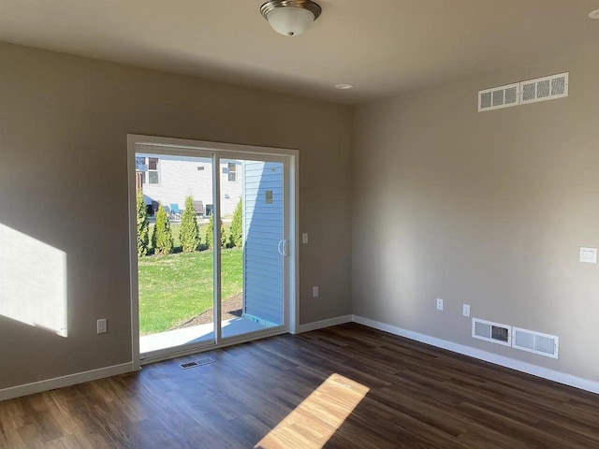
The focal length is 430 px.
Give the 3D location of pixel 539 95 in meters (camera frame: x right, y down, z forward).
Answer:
(2.08, -1.12, 3.71)

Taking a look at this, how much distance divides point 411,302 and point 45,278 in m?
3.62

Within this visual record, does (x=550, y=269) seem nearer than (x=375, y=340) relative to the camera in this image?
Yes

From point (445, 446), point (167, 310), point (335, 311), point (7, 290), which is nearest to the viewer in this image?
point (445, 446)

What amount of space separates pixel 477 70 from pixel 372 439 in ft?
10.8

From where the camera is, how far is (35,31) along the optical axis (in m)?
3.03

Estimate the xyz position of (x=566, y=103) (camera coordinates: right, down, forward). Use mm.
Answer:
(2215, -1005, 3545)

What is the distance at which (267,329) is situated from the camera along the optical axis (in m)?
4.91

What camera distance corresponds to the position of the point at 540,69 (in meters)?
3.70

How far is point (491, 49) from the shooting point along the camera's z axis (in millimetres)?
3412

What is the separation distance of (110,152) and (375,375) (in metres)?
3.05

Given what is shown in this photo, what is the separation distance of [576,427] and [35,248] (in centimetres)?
418

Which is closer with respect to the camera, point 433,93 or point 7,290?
point 7,290

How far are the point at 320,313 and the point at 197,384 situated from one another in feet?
6.76

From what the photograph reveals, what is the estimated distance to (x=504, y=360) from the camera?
400 centimetres

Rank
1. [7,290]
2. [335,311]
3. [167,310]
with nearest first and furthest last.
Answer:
[7,290] < [167,310] < [335,311]

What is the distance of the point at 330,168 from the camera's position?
209 inches

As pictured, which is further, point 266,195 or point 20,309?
point 266,195

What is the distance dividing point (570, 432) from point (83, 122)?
4313 mm

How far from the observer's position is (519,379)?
3705mm

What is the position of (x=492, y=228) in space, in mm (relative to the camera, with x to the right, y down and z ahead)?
(1838, 40, 4066)

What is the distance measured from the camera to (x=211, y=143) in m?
4.29

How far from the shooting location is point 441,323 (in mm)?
4539
